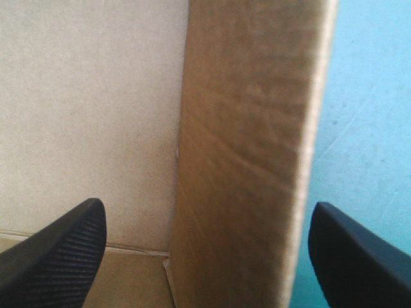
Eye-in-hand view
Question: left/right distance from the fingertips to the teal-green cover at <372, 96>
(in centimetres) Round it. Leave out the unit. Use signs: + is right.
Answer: +8

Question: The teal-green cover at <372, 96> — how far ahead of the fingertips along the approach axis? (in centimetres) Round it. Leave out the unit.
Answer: 5

